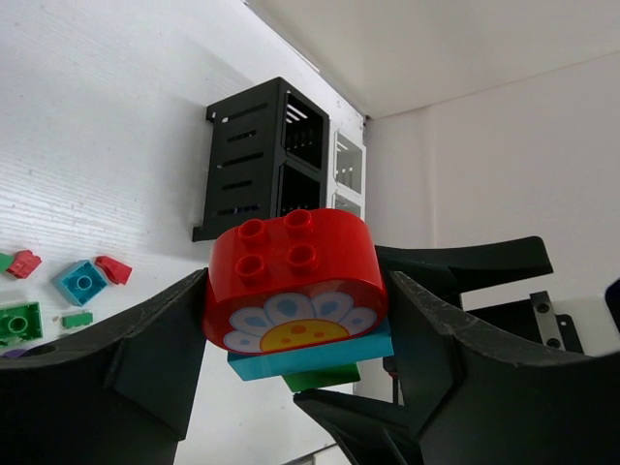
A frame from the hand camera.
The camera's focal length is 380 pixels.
What's the minimum gripper opening that fits around the red lego at pixel column 295, row 281? A rough figure will do. Tell me briefly.
The red lego at pixel column 295, row 281: about 57 millimetres.
closer one? the green brick at pixel column 336, row 375 / the red lego at pixel column 295, row 281
Tell me briefly.
It's the red lego.
Say how far the red lego at pixel column 295, row 281 is from the green brick at pixel column 336, row 375. A rough figure will do. Tell me briefly.
Approximately 68 millimetres.
